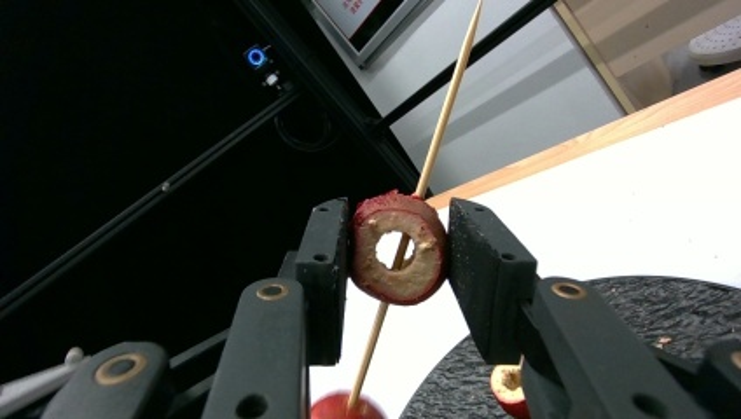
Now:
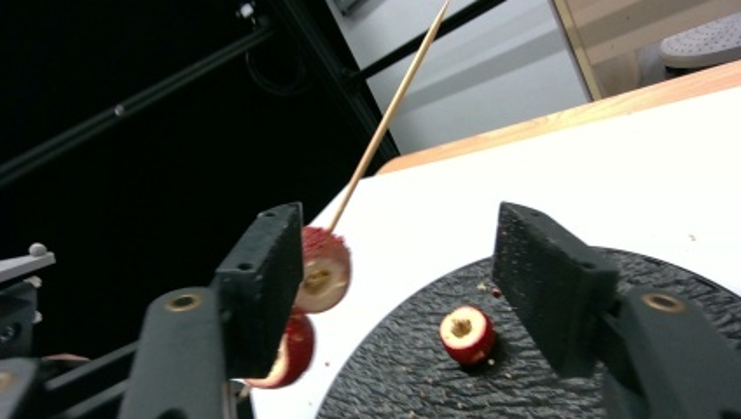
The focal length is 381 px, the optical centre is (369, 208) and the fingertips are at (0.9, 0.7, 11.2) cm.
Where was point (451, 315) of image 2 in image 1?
[500, 365]
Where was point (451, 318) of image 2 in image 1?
[501, 368]
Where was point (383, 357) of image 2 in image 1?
[434, 415]
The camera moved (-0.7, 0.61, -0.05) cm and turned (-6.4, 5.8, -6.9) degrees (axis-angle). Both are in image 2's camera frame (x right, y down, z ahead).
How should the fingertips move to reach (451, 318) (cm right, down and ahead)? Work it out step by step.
In image 1: (501, 368)
Lens distortion: small
Corrected for the turn = (501, 368) rotated by (6.4, -5.8, 6.9) degrees = (439, 328)
Shift in x = 439 - 451 = -12 px
Pixels from centre = 439 - 369 = 70 px
Depth = (focal length · move right - pixels from centre · move ahead) / shift = (381 · (-0.7) - 70 · (-0.05)) / (-12) = (-266.7 - (-3.5)) / (-12) = -263.2 / (-12) = 21.9 cm
Right of the camera = (x - centre x) · depth / focal length = (451 - 369) · 21.9 / 381 = 4.7 cm
Down from the camera = (y - centre y) · depth / focal length = (318 - 208) · 21.9 / 381 = 6.3 cm
From the fingertips = (right, down, depth) - fingertips = (4.7, 6.3, 21.9) - (0.9, 0.7, 11.2) = (3.8, 5.6, 10.7) cm
If I closed now, would that point be between the fingertips? no
